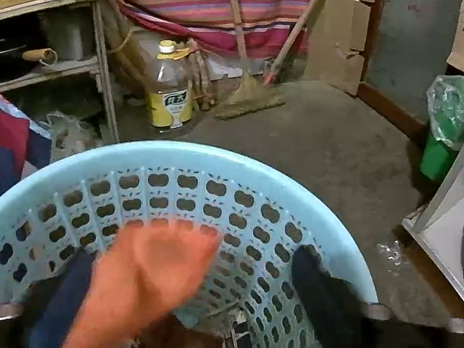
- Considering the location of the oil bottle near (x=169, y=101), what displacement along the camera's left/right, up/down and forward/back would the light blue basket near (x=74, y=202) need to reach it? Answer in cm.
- Right by 2.3 cm, up by 23.7 cm, forward by 79.9 cm.
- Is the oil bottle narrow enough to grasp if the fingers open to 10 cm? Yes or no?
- No.
